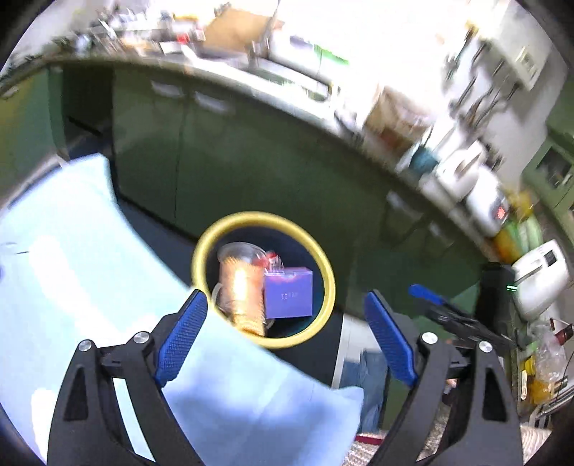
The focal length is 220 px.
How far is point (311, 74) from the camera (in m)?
0.841
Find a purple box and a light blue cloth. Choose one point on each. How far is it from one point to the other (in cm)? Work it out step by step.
Purple box: pixel (290, 287), depth ≈ 36.7 cm
Light blue cloth: pixel (236, 385), depth ≈ 18.6 cm
Offset in the image plane ≈ 9.0 cm
Depth offset = 36.7 − 18.6 = 18.1 cm
Total distance = √(offset in the image plane² + depth offset²) = √(9.0² + 18.1²) = 20.2 cm
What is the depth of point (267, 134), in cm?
56.9
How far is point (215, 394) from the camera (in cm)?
17.2
